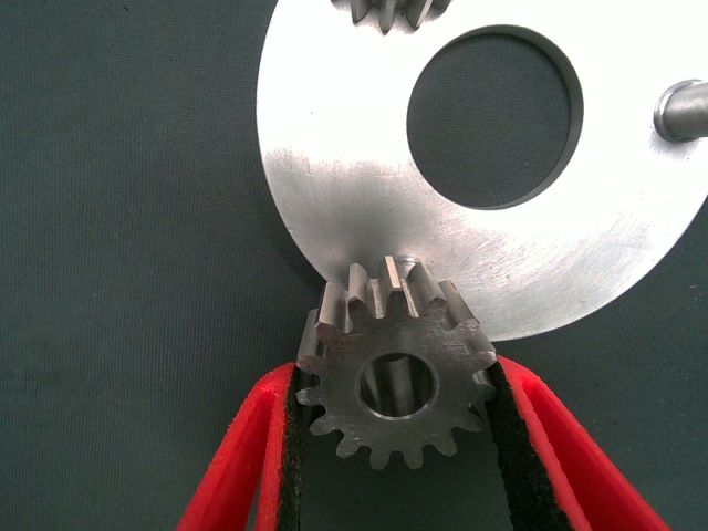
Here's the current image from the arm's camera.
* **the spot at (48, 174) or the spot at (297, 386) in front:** The spot at (297, 386).
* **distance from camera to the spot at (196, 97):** 5.0 inches.
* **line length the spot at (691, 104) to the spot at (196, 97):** 5.4 inches.
